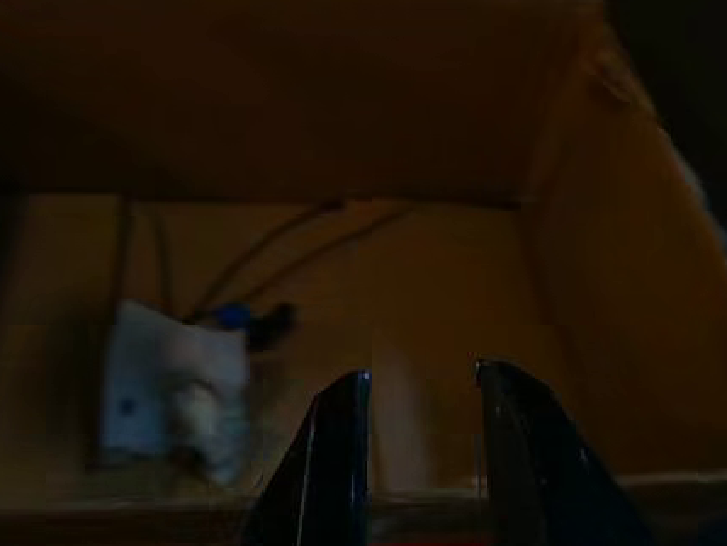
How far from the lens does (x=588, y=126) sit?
435mm

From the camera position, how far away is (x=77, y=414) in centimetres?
41.3

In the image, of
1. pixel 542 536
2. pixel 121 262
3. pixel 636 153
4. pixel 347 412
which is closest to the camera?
pixel 542 536

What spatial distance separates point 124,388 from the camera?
0.404m

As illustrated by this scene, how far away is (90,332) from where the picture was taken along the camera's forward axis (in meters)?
0.447

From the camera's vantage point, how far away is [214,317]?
468 millimetres

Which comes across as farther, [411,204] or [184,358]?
[411,204]

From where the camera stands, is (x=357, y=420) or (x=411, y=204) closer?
(x=357, y=420)

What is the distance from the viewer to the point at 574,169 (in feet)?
1.488

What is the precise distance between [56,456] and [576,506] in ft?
1.274

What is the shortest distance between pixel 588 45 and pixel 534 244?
0.148m

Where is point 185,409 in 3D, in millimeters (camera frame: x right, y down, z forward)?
(-104, 79, 405)

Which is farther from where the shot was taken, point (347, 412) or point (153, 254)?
point (153, 254)

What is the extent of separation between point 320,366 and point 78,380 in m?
0.149

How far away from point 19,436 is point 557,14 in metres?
0.404

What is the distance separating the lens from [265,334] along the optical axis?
1.518ft

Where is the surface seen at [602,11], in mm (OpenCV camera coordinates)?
(146, -160, 426)

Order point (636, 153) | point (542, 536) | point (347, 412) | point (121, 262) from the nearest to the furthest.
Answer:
point (542, 536) < point (347, 412) < point (636, 153) < point (121, 262)

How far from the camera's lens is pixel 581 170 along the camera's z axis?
0.446 meters

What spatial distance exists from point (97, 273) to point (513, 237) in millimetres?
306

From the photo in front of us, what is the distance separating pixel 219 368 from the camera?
41.2 centimetres

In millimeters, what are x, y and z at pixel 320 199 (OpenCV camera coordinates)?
(-33, -55, 531)

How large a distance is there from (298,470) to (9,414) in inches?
15.31
